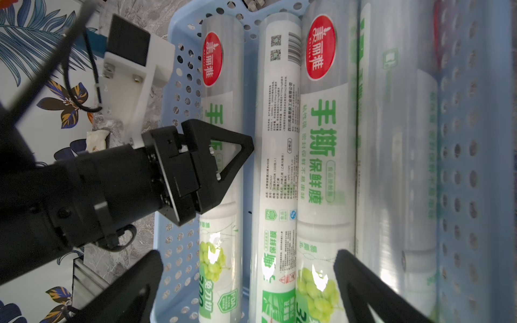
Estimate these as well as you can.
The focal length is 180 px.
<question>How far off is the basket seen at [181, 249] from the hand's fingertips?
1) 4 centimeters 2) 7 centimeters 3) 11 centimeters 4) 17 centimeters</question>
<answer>4</answer>
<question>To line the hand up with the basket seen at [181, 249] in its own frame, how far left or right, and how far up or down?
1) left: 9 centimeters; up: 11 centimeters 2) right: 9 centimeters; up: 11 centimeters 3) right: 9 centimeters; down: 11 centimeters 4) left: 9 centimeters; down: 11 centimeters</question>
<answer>4</answer>
